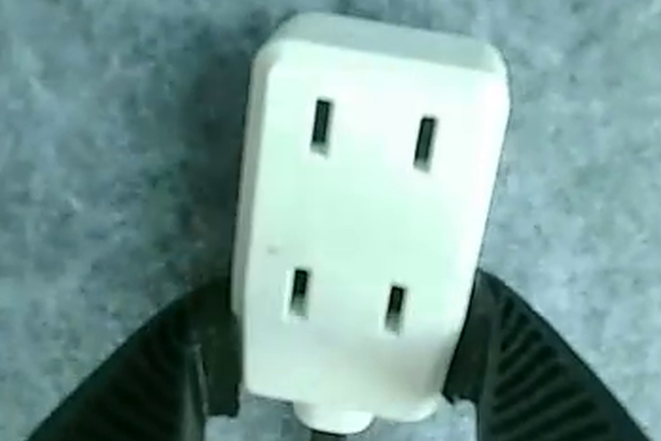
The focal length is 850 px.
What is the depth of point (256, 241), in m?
0.102
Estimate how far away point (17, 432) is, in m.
0.125
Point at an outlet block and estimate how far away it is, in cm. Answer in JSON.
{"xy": [368, 194], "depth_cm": 9.9}
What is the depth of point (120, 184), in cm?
11.5
